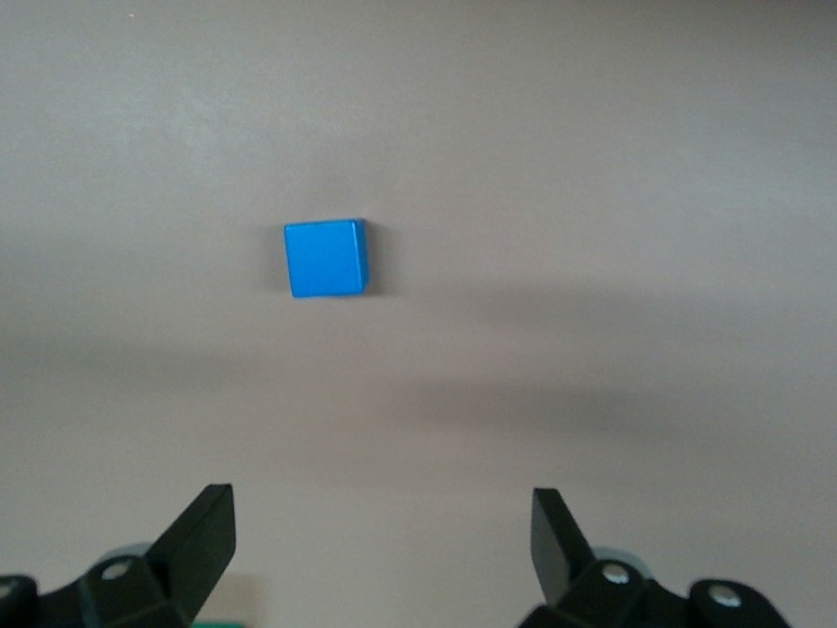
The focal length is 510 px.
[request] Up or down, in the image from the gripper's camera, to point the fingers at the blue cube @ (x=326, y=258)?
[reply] up
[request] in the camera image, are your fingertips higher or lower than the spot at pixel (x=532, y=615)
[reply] higher
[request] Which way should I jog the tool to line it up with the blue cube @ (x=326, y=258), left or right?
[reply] left
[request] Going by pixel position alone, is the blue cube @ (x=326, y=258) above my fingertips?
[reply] yes
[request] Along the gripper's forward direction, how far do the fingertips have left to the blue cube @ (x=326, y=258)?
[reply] 18.5 centimeters
